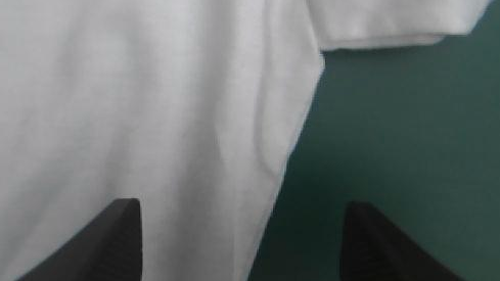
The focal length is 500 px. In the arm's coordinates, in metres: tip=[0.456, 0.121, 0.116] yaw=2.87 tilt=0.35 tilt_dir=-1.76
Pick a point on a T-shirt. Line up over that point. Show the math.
T-shirt: pixel (115, 65)
Spot straight below the gripper: (243, 211)
Offset right in the picture ~ -0.039 m
Offset up in the picture ~ 0.042 m
Picture right, in the arm's axes = (cos(yaw), sin(yaw)) = (cos(2.87), sin(2.87)) = (-0.963, 0.268)
Picture up, in the arm's axes = (-sin(yaw), cos(yaw)) = (-0.268, -0.963)
Move = offset right * picture right + offset up * picture up = -0.039 * (-0.963, 0.268) + 0.042 * (-0.268, -0.963) = (0.026, -0.051) m
New position = tip + move = (0.456, 0.121) + (0.026, -0.051) = (0.482, 0.070) m
Distance to move = sqrt(0.026**2 + (-0.051)**2) = 0.057 m
Already lined up (within 0.02 m)? 0.057 >= 0.02, so no
